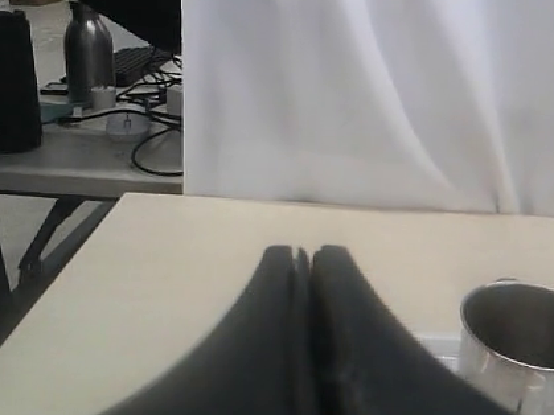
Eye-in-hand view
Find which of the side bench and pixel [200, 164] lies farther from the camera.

The side bench

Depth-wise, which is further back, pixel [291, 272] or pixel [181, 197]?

Pixel [181, 197]

